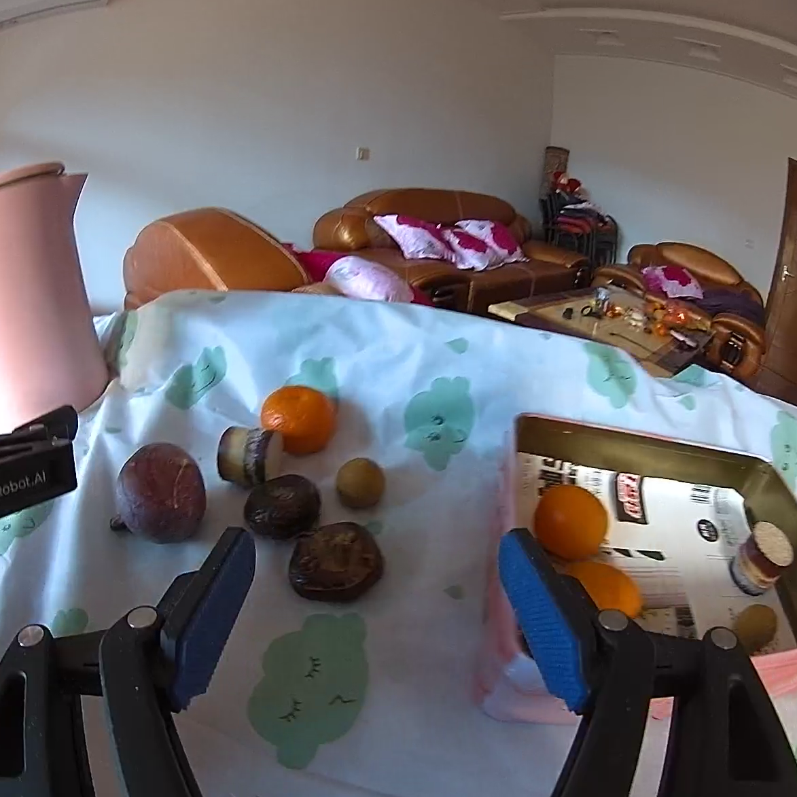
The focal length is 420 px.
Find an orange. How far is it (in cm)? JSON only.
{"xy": [299, 418], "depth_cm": 24.7}
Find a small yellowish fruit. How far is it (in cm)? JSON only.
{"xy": [361, 483], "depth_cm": 21.7}
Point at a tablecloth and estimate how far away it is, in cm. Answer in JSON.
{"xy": [207, 738], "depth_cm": 11.2}
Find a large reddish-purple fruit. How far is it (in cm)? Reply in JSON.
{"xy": [161, 493], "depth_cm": 17.1}
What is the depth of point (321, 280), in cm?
134.3
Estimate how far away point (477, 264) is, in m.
2.421
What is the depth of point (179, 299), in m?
0.339
